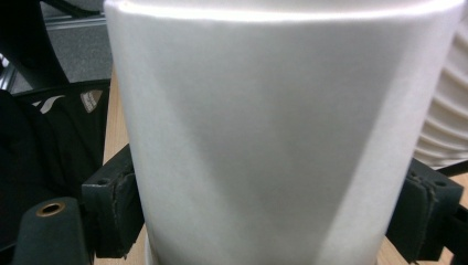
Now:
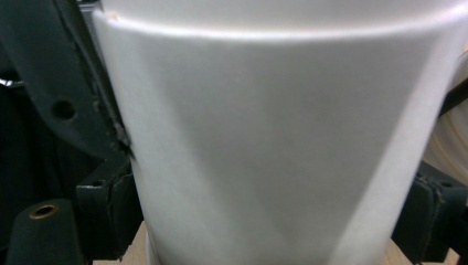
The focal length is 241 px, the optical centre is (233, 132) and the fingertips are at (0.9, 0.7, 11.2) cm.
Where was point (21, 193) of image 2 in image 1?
[28, 180]
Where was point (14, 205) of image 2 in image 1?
[25, 191]
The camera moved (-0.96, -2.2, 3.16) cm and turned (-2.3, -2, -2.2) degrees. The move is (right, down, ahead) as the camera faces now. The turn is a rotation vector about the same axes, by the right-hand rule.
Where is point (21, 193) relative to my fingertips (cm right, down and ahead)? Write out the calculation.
In image 1: (28, 180)
Lens distortion: small
With the camera's turn undone = (28, 180) rotated by (2.3, 2, 2.2) degrees = (42, 161)
Parallax in y = 161 − 193 = -32 px
Pixels from centre = 161 − 132 = 29 px
Depth = (focal length × move down − pixels from centre × move ahead) / parallax = (241 × (-2.2) − 29 × 3.16) / (-32) = (-530.2 − 91.64) / (-32) = -621.84 / (-32) = 19.4 cm
Right of the camera ≈ -17.3 cm
Down from the camera ≈ 5.0 cm
From the fingertips = (right, down, depth) − fingertips = (-17.3, 5.0, 19.4) − (0.9, 0.7, 11.2) = (-18.2, 4.3, 8.2) cm
Is that point where the fingertips would close? no
